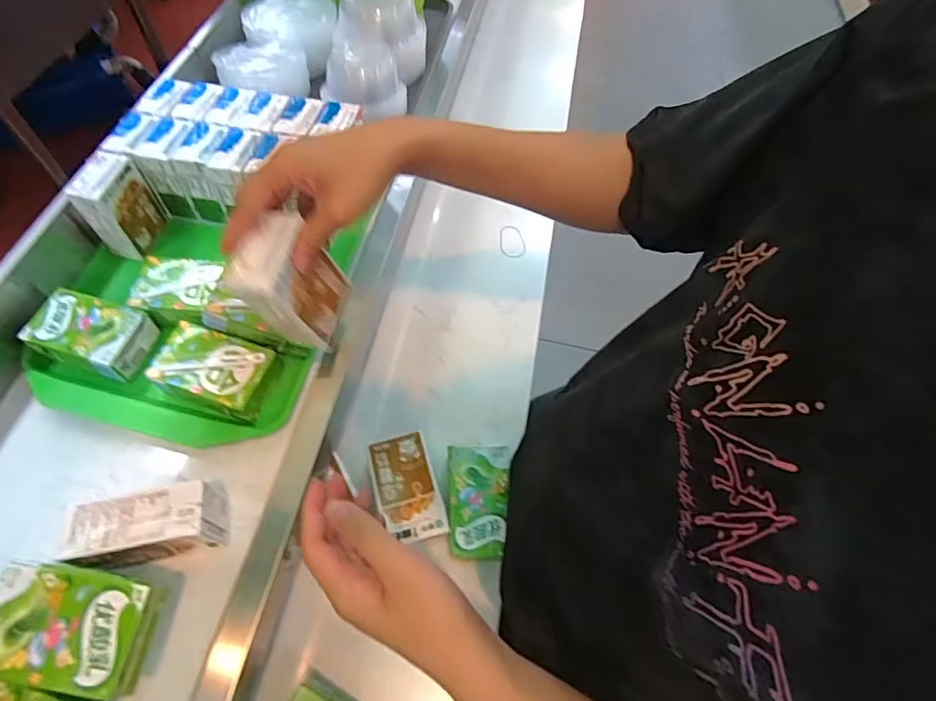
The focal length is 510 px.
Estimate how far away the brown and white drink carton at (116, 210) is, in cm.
58.1
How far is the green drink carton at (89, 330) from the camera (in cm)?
52.9
